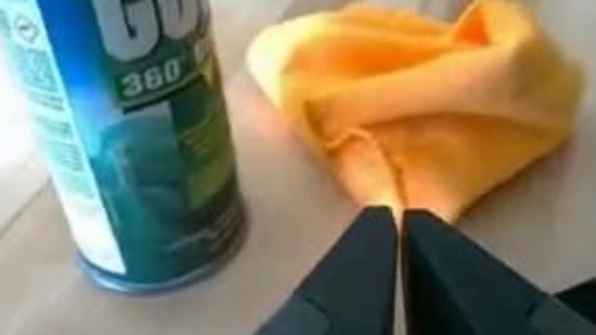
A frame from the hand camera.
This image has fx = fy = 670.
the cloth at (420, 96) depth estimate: 250 mm.
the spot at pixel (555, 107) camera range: 272 mm.
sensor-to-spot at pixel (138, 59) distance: 196 mm.
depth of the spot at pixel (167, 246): 241 mm.
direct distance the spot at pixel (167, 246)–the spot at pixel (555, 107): 164 mm.
